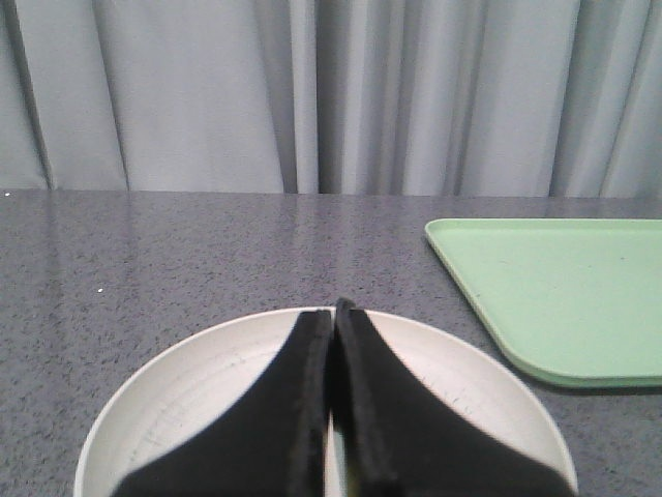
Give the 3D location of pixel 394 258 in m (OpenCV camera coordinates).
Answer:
(0.057, 0.030, 0.460)

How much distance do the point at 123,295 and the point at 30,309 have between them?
0.060 meters

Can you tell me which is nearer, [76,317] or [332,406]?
[332,406]

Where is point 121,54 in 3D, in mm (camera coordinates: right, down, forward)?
(-245, -199, 595)

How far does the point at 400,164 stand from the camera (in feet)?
2.211

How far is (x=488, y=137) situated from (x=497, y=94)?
0.177 feet

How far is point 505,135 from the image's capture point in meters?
0.652

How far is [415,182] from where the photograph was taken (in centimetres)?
66.6

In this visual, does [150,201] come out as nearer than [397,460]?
No

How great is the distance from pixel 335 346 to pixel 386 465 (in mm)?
53

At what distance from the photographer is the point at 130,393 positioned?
24.2cm

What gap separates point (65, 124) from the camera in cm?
60.5

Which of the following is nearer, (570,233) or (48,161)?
(570,233)

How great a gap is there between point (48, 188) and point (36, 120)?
8.4 centimetres

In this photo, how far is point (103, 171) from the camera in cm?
62.9

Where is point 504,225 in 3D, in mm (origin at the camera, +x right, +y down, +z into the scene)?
(179, 0, 528)

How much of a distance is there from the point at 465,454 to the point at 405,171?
0.619m

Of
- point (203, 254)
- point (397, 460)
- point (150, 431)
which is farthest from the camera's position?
point (203, 254)

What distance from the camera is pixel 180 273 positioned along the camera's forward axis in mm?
418

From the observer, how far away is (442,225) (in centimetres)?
52.1

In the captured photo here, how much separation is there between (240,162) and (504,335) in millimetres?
409

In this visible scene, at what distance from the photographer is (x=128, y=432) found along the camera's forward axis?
0.760ft

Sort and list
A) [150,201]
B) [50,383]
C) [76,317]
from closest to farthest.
[50,383] < [76,317] < [150,201]
